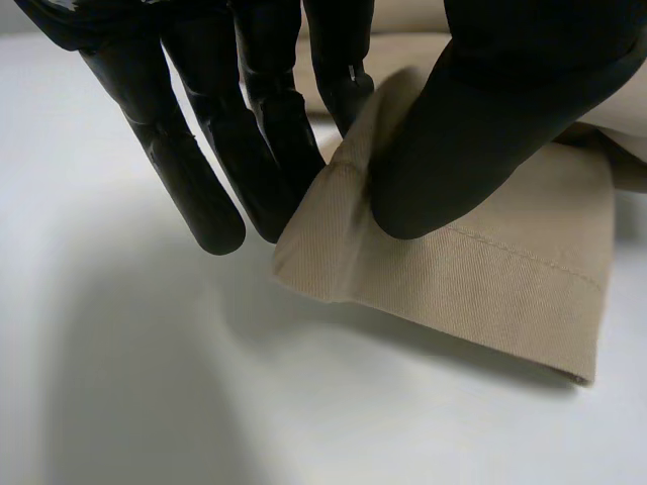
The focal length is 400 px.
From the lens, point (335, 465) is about two hundred twenty-six millimetres away.
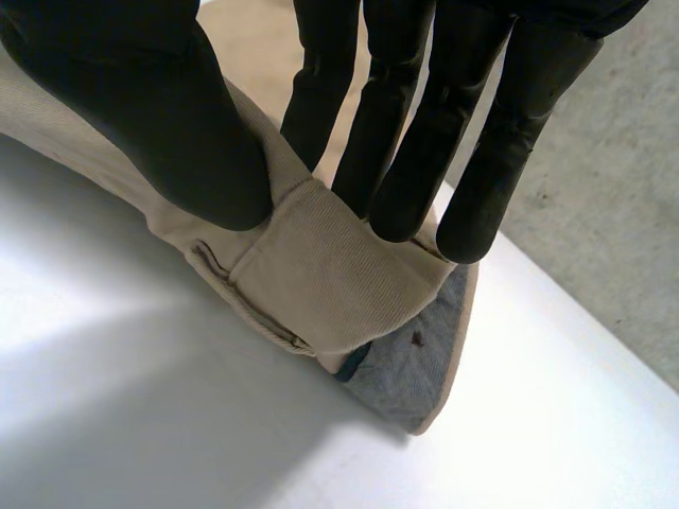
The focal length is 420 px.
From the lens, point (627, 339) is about five hundred sixty-one millimetres away.
